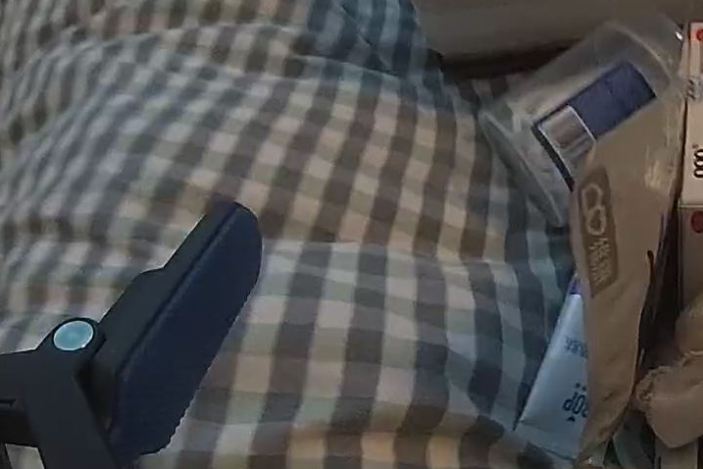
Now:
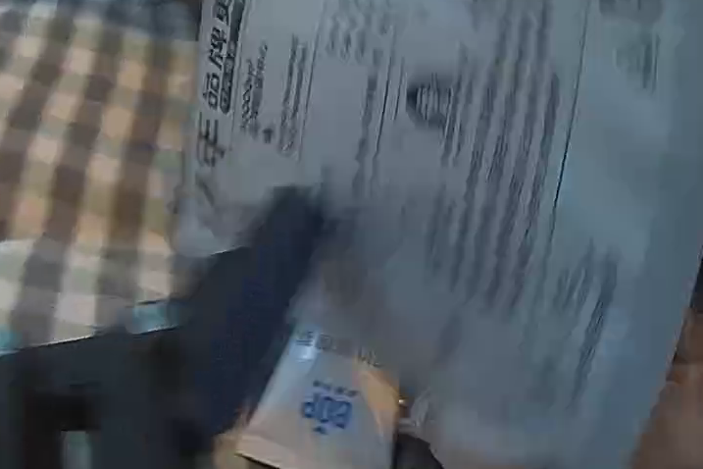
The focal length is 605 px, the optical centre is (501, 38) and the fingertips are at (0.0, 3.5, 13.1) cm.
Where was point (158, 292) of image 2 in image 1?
[461, 285]
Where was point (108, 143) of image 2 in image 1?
[411, 184]
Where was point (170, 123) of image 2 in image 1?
[458, 173]
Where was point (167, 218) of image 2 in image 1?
[458, 239]
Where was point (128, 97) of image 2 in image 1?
[425, 153]
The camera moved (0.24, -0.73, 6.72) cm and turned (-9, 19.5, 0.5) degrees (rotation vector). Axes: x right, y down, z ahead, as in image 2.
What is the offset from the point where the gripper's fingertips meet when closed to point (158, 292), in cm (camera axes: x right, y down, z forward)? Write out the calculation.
Match in image 1: (461, 285)
Lens distortion: too large to triangulate
Depth: about 11.3 cm
Right of the camera: about -7.8 cm
Down from the camera: about 5.8 cm
From the fingertips = (right, down, depth) - fingertips = (-7.8, 5.8, 11.3) - (0.0, 3.5, 13.1) = (-7.8, 2.3, -1.8) cm
Between the fingers? no
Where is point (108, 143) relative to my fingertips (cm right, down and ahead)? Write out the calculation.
Match in image 1: (411, 184)
Lens distortion: too large to triangulate
Depth: about 14.9 cm
Right of the camera: about -11.6 cm
Down from the camera: about 3.1 cm
From the fingertips = (right, down, depth) - fingertips = (-11.6, 3.1, 14.9) - (0.0, 3.5, 13.1) = (-11.6, -0.4, 1.8) cm
Between the fingers? no
